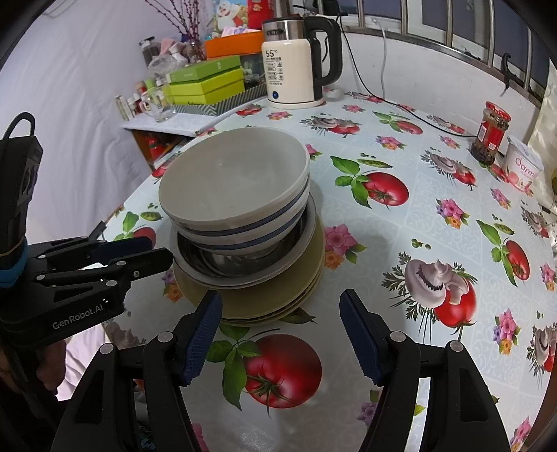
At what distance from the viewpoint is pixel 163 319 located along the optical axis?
19.1 centimetres

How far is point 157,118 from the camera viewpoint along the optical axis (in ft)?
1.917

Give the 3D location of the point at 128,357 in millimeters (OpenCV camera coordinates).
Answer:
(-61, 52, 59)

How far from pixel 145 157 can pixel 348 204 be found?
113.6 centimetres

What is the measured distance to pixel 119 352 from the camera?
0.197 ft

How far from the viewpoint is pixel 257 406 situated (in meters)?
0.133

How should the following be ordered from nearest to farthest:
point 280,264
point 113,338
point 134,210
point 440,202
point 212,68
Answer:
1. point 280,264
2. point 113,338
3. point 440,202
4. point 134,210
5. point 212,68

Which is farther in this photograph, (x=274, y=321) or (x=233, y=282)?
(x=274, y=321)

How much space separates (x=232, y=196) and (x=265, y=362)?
0.463 ft

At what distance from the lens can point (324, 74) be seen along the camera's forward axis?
0.628 m

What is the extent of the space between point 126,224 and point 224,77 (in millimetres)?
467

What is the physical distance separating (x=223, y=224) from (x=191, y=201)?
0.055 m

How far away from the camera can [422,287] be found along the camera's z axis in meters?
0.177

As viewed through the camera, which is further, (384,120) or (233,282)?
(384,120)

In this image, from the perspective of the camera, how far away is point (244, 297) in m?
0.168

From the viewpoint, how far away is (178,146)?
2.877 feet

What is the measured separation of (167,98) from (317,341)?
78.7 cm

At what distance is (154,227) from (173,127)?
0.399m

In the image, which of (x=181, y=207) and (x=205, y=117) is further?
(x=205, y=117)

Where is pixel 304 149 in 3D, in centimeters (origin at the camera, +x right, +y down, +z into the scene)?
(1.8, -5.4, 14.4)

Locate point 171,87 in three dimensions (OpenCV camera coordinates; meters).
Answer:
(-0.352, -0.462, 0.543)

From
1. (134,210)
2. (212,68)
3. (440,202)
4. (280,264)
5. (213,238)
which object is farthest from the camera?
(212,68)

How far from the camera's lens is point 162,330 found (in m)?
0.183
